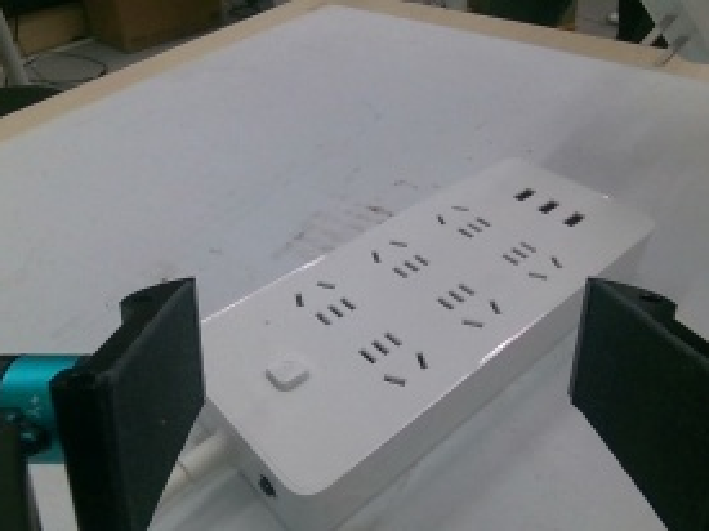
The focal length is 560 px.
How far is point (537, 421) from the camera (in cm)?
21.7
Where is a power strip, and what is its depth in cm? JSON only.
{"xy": [369, 349], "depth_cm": 20.6}
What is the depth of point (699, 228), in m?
0.31
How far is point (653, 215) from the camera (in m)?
0.32
